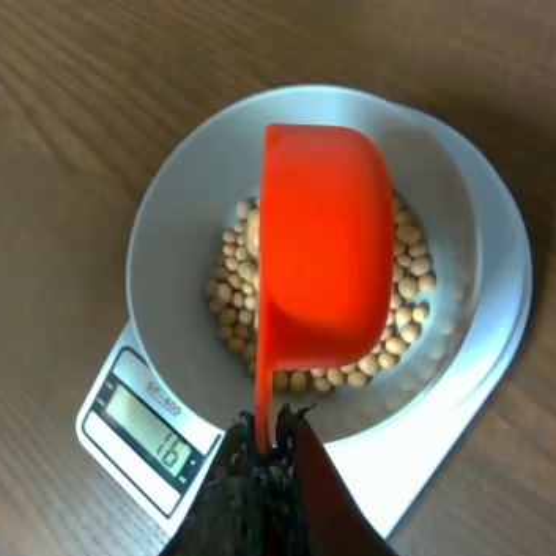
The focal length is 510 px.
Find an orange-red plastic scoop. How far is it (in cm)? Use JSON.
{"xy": [325, 188], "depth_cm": 10.5}
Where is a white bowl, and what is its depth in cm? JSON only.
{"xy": [208, 174], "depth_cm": 19.9}
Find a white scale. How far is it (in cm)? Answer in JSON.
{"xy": [145, 438], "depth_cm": 25.0}
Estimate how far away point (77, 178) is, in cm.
31.2
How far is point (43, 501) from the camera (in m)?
0.288
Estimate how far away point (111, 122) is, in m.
0.309
